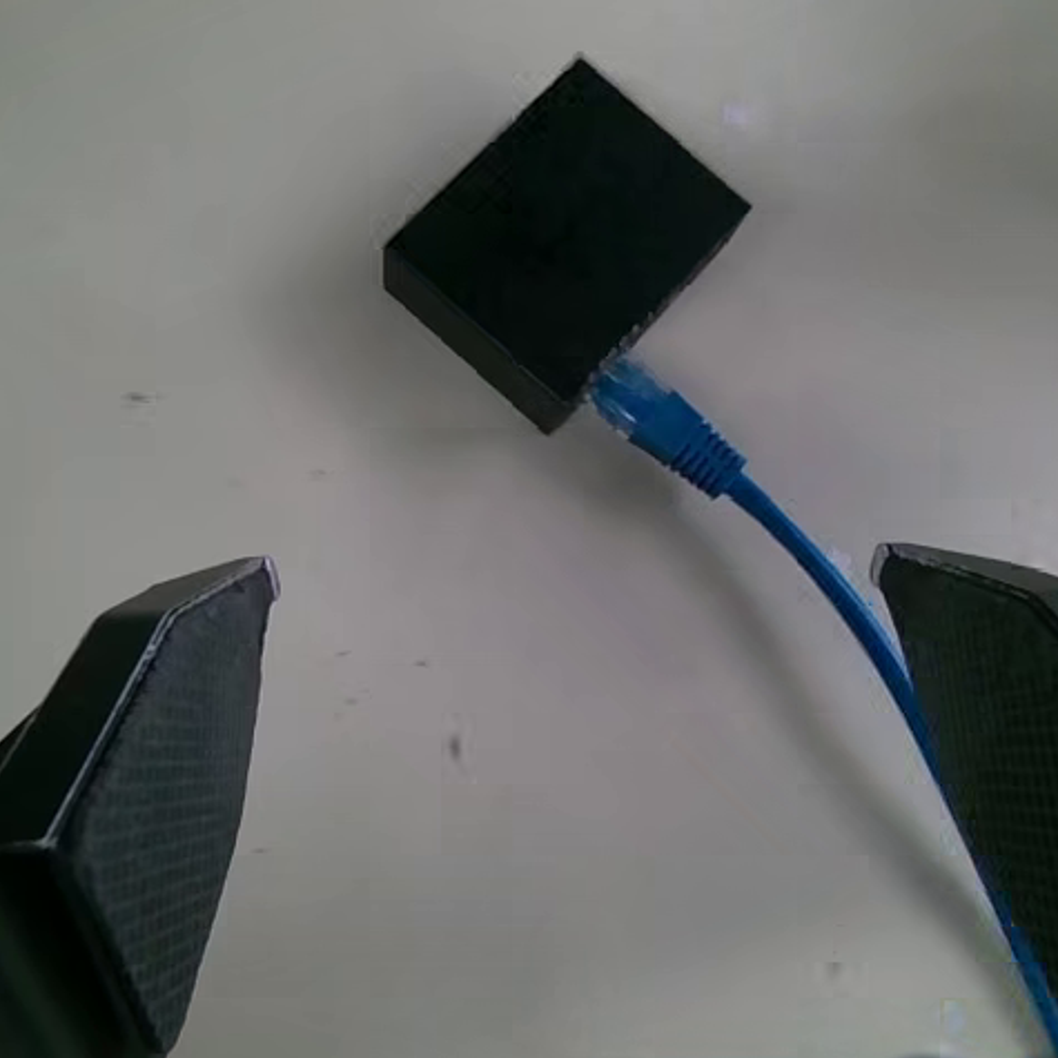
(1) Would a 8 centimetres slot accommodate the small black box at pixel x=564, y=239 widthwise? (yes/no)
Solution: yes
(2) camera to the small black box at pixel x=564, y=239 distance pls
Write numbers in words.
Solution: sixteen centimetres
